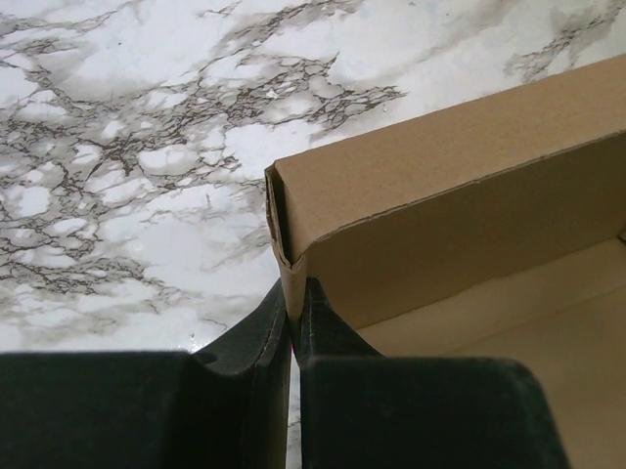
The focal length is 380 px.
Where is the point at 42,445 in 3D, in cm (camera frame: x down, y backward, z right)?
(1.6, -2.9, -2.1)

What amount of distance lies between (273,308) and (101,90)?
0.819 ft

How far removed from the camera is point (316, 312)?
105mm

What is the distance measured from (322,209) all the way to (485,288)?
157 mm

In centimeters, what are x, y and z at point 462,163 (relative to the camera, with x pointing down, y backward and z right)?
(-2.1, -10.6, 4.1)

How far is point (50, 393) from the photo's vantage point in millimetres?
32

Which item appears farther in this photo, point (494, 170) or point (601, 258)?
point (601, 258)

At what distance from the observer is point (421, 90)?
263 millimetres

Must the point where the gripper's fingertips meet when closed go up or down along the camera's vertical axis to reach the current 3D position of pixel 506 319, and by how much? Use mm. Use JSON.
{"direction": "down", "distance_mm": 26}

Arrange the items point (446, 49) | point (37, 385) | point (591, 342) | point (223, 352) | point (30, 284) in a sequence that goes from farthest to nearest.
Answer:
point (446, 49) > point (30, 284) > point (591, 342) > point (223, 352) > point (37, 385)

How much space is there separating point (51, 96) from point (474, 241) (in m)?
0.299

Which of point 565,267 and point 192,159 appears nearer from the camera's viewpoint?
point 565,267

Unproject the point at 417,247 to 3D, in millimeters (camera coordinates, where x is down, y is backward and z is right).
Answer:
(4, -175, 46)

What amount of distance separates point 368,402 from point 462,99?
0.271m

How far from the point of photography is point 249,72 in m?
0.272

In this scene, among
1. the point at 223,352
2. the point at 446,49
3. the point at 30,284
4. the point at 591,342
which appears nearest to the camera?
the point at 223,352

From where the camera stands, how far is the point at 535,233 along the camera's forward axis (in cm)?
19.8

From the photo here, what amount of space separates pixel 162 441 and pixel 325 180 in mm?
84

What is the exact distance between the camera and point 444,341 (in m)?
0.209

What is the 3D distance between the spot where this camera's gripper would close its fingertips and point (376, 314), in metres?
0.070

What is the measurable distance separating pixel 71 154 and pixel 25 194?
0.127 ft

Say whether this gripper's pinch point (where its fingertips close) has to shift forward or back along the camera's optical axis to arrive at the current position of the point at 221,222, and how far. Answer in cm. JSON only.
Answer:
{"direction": "forward", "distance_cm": 9.0}

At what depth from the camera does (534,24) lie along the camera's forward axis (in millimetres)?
277

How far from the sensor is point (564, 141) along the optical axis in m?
0.110

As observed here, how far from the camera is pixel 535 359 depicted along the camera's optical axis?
0.205 meters

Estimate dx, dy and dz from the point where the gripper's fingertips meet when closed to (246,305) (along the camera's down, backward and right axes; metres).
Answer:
(0.020, -0.074, -0.034)

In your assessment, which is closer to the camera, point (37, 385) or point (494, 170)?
point (37, 385)
